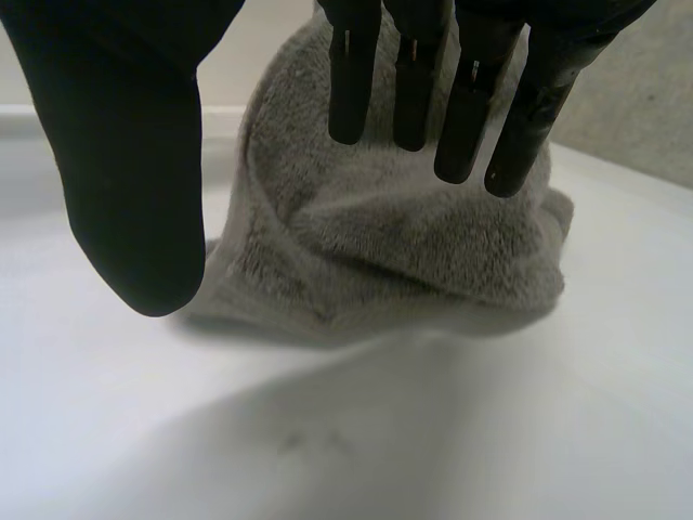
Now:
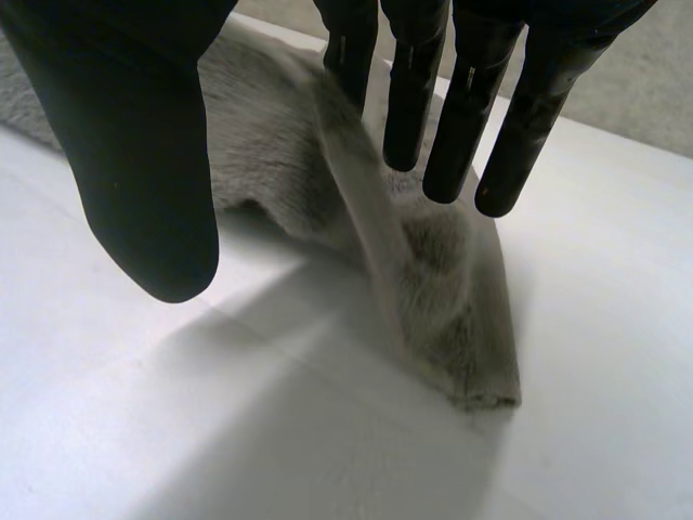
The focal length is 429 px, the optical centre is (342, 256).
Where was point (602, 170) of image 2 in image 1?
out of view
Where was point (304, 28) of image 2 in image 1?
[649, 170]
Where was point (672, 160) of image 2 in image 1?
out of view
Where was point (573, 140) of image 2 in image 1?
out of view
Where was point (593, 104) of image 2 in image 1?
out of view
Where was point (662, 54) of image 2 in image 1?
out of view
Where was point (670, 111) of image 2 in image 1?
out of view
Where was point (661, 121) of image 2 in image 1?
out of view
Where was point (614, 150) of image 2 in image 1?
out of view
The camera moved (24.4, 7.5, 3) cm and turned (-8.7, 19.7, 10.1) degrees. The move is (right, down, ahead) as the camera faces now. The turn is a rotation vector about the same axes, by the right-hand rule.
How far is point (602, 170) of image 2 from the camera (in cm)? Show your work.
In image 1: out of view, so can't triangulate
Depth by eye: about 41.7 cm
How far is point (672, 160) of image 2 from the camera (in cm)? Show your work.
In image 1: out of view, so can't triangulate
Depth by eye: about 47.4 cm
